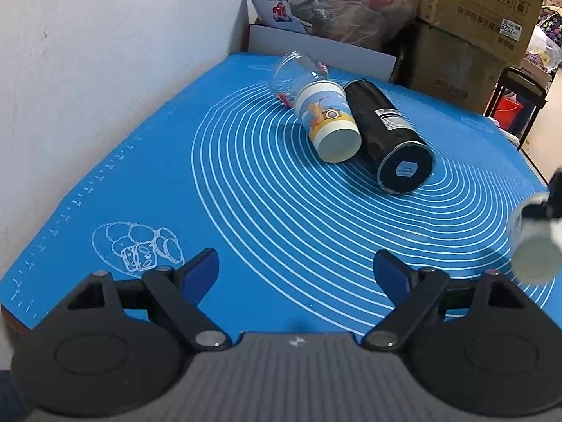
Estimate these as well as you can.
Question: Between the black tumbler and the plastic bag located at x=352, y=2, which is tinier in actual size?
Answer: the black tumbler

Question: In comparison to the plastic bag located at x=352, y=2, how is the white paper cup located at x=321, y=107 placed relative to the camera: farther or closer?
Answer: closer

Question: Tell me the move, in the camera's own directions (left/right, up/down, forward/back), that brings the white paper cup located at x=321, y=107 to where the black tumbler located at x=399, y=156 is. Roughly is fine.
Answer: right 76 millimetres, down 60 millimetres and back 43 millimetres

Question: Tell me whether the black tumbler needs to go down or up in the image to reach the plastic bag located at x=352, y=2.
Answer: up

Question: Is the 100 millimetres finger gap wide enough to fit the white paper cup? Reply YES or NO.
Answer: YES

